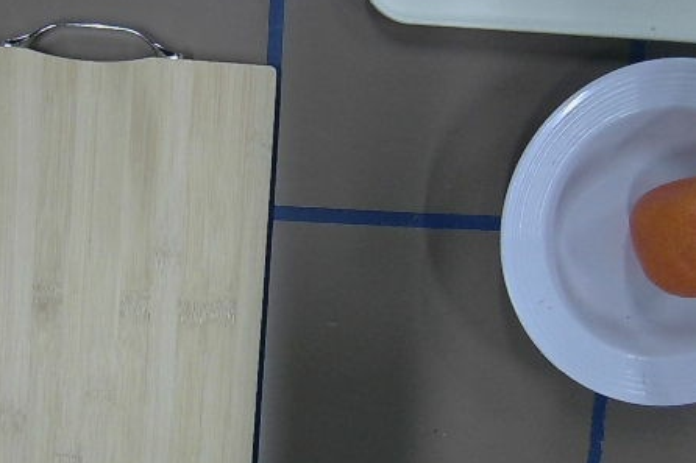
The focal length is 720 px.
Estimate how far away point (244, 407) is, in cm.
48.4
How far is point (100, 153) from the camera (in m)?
0.459
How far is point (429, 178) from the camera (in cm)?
48.2
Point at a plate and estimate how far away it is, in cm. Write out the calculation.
Position in the image: (654, 123)
Opposite edges: (634, 64), (634, 402)
Size in pixels = 402 − 64 = 338 px
Real size ≈ 21.7 cm
Distance = focal length × real size ÷ size in pixels = 720 × 21.7 ÷ 338 = 46.2 cm
